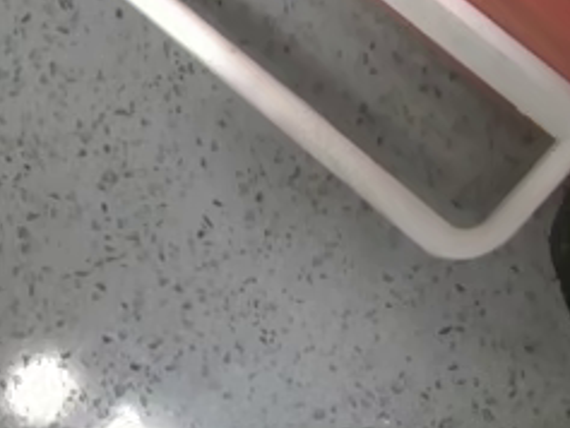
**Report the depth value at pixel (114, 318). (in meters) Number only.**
0.266

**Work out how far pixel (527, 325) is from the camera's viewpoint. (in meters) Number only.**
0.262

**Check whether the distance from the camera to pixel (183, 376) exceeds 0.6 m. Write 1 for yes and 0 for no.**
0

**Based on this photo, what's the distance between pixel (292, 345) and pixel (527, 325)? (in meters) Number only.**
0.077

